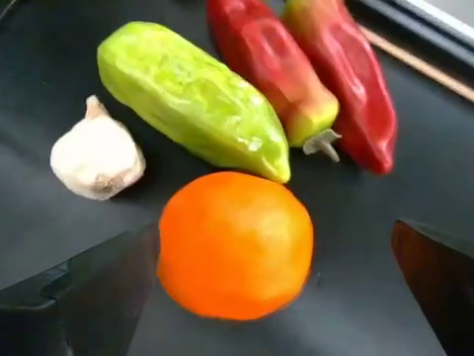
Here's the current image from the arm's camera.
Input: Scanning the photo from right to left, which object comes up first: the white garlic or the orange located at <237, 245>?
[A] the orange [B] the white garlic
Output: [A] the orange
Input: Picture this frame reflected across its vertical center line. On which side of the orange located at <237, 245>, right or left, does the white garlic land?
[A] left [B] right
Output: [B] right
